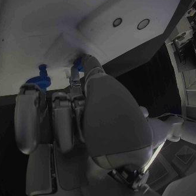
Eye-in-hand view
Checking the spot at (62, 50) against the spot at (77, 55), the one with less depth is the spot at (62, 50).
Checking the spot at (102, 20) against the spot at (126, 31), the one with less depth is the spot at (102, 20).
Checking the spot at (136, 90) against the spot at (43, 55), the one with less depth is the spot at (43, 55).
